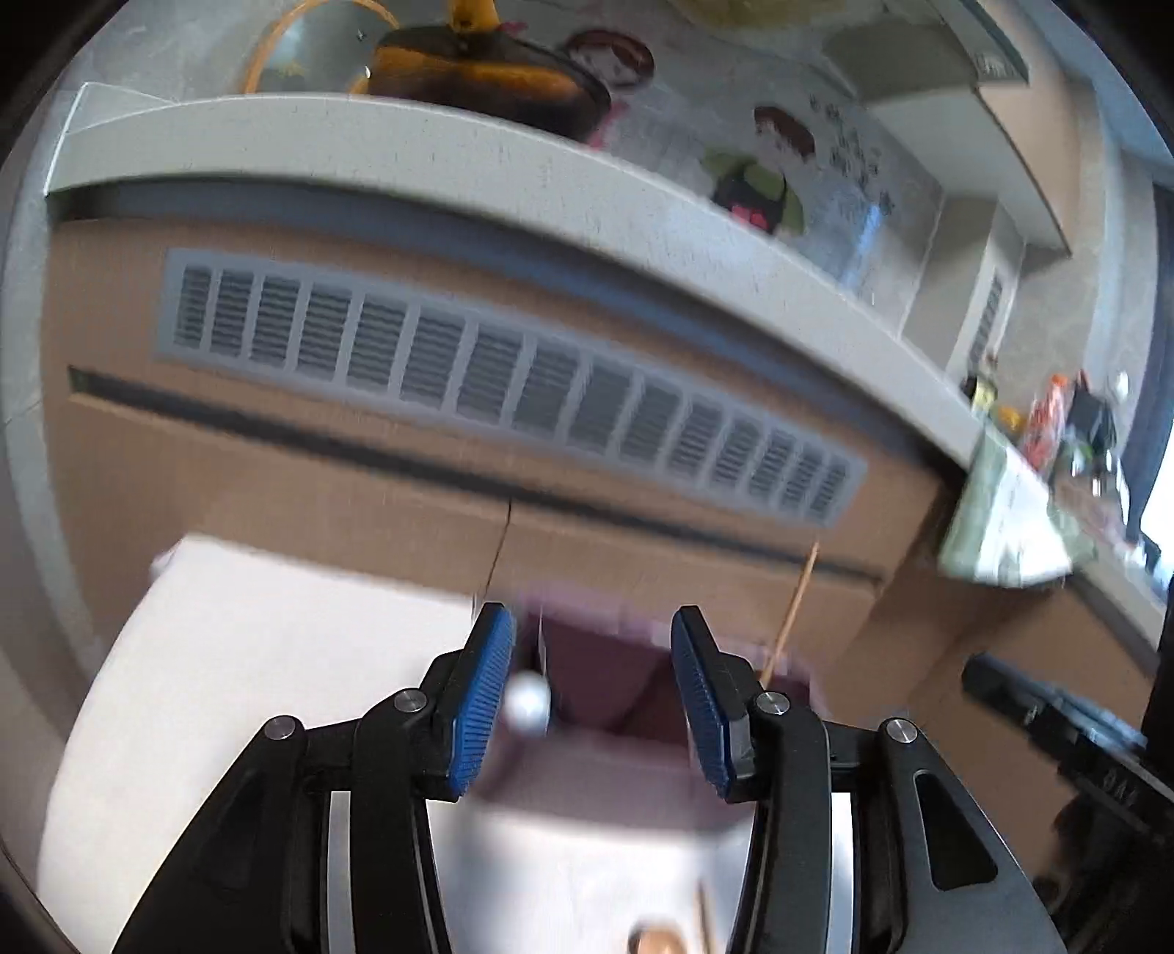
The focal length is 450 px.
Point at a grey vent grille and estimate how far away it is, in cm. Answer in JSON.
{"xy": [385, 346], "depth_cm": 24.4}
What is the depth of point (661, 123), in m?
0.620
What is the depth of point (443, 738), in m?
0.068
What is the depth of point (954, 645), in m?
0.616
